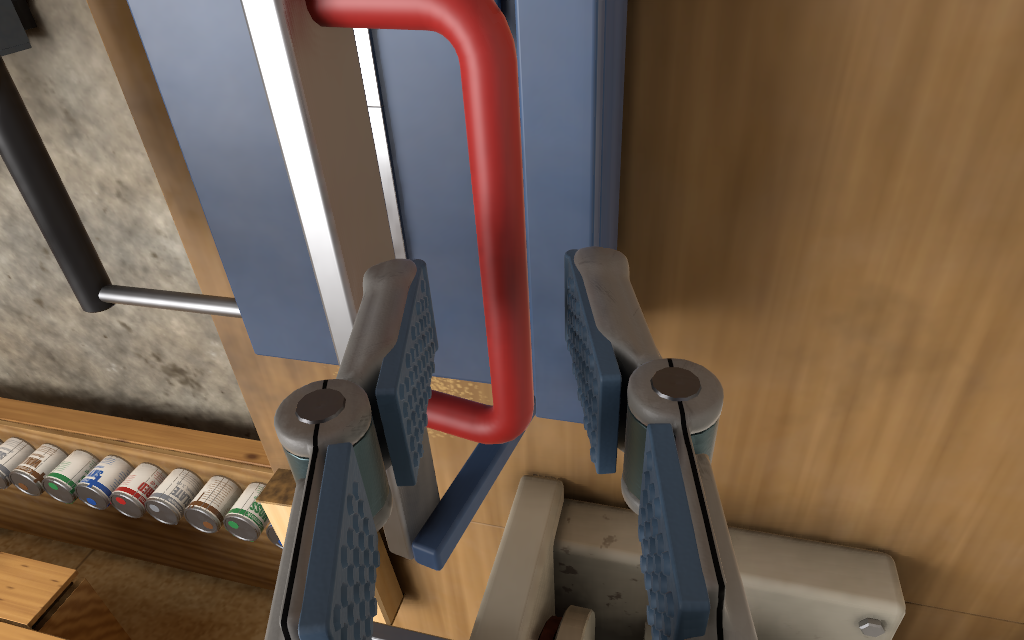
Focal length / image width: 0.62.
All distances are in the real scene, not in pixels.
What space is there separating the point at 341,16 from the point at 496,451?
181 millimetres

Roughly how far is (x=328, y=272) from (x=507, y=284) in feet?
0.161

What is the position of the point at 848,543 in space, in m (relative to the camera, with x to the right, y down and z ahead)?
(0.249, 0.166, 0.477)

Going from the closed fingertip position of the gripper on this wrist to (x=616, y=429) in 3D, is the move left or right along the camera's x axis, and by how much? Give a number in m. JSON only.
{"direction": "right", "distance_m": 0.021}

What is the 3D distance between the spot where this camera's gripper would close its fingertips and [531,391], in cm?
5.1

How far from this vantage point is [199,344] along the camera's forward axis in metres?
1.916

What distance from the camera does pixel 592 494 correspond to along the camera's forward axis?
0.518 meters

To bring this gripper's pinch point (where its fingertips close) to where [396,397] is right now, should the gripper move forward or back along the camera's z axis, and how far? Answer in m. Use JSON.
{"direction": "back", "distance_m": 0.030}

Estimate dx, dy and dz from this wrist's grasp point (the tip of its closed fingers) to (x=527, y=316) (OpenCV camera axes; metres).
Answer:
(0.007, -0.005, 0.032)

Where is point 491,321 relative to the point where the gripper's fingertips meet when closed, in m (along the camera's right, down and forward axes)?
(-0.003, -0.003, 0.031)

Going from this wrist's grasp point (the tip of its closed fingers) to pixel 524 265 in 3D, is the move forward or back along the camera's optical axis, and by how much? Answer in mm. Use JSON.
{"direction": "forward", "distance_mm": 23}

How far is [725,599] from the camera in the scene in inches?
3.12

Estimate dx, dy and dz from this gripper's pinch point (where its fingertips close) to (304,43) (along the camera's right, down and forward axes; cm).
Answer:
(-4.3, -6.4, 0.4)

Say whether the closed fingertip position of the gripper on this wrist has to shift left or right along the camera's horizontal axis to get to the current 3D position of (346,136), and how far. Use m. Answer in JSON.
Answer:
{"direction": "left", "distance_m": 0.038}

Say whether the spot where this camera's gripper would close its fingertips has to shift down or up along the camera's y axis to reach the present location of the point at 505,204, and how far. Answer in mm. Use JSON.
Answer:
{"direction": "up", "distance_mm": 30}

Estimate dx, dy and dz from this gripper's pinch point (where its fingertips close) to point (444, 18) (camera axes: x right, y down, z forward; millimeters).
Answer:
(-11, -63, -9)

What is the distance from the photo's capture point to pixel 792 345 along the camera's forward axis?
393 mm

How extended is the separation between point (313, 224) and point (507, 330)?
5.6 cm

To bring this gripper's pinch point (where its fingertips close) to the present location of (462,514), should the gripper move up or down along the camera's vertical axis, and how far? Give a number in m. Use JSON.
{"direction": "down", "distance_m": 0.070}

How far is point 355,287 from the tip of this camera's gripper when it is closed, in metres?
0.056
